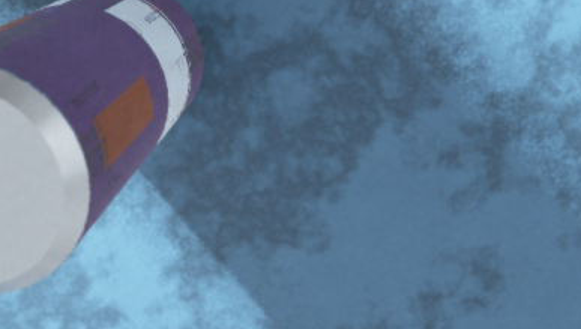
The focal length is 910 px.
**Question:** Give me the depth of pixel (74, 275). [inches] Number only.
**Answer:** 13.8

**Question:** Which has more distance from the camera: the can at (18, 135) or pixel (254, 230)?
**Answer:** pixel (254, 230)

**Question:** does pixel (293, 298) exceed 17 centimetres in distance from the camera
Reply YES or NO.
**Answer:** YES

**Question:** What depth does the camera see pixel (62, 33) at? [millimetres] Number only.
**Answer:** 225

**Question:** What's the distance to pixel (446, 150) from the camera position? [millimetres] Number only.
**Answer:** 320

